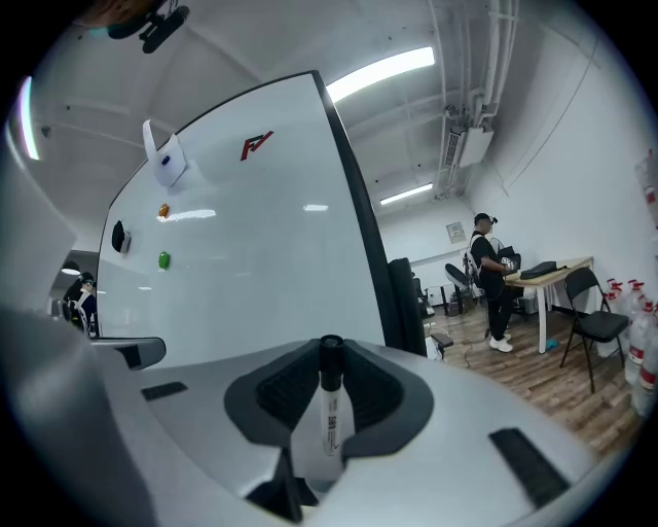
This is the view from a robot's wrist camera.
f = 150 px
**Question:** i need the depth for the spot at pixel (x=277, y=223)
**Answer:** It's roughly 18.7 centimeters from the lens.

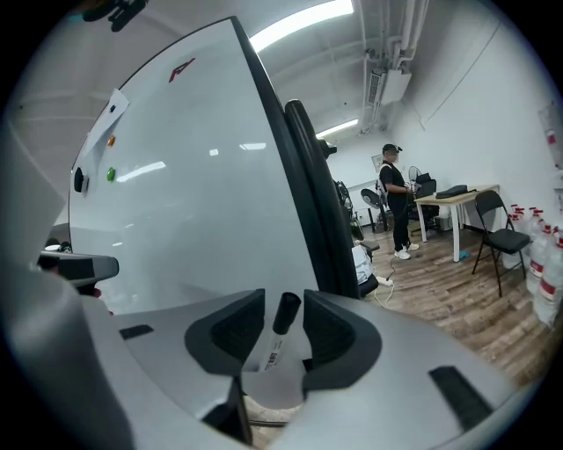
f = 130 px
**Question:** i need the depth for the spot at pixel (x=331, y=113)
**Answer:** It's roughly 299.2 centimeters from the lens.

